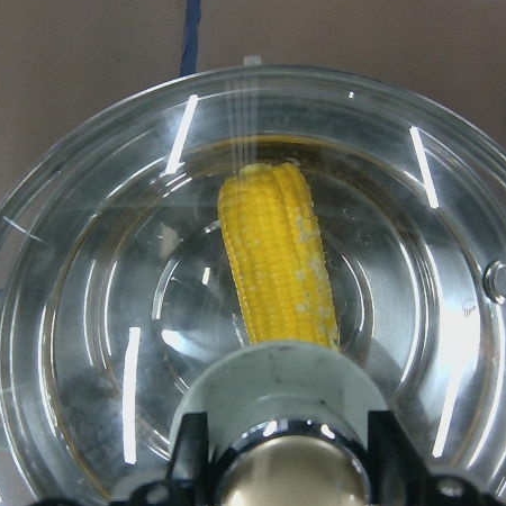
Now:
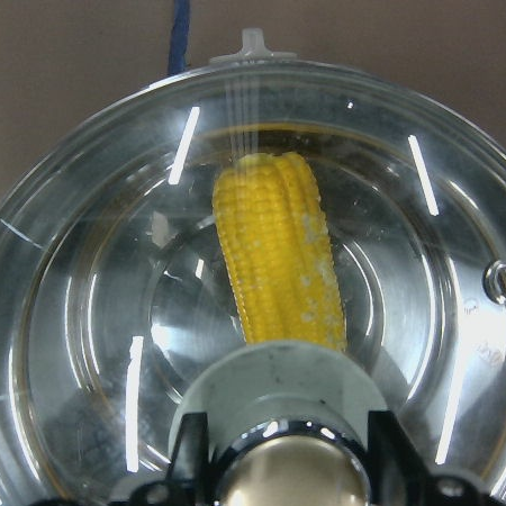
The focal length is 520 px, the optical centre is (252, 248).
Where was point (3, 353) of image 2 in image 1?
[34, 334]
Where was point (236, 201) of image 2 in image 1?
[239, 205]
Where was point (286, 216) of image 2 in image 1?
[282, 217]
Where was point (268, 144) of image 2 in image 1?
[265, 157]
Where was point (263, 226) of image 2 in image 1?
[262, 226]
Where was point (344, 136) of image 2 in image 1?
[336, 149]
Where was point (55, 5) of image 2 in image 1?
[79, 35]
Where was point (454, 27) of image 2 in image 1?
[435, 55]
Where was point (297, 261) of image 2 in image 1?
[292, 257]
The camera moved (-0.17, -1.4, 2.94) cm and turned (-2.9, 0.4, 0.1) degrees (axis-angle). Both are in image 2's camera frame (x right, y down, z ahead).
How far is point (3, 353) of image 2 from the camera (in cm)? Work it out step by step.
Same point in image 1: (34, 334)
Lens distortion: small
Corrected for the turn = (34, 334) rotated by (2.9, -0.4, -0.1) degrees = (31, 308)
Disparity in y = 308 - 353 = -45 px
Pixels from centre = 308 - 248 = 60 px
Depth = (focal length · move down - pixels from centre · move ahead) / disparity = (520 · (-1.4) - 60 · 2.94) / (-45) = (-728 - 176.4) / (-45) = -904.4 / (-45) = 20.1 cm
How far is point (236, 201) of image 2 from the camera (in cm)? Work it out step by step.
Same point in image 1: (239, 205)
Lens distortion: small
Corrected for the turn = (239, 205) rotated by (2.9, -0.4, -0.1) degrees = (235, 178)
Disparity in y = 178 - 201 = -23 px
Pixels from centre = 178 - 248 = -70 px
Depth = (focal length · move down - pixels from centre · move ahead) / disparity = (520 · (-1.4) - (-70) · 2.94) / (-23) = (-728 - (-205.8)) / (-23) = -522.2 / (-23) = 22.7 cm
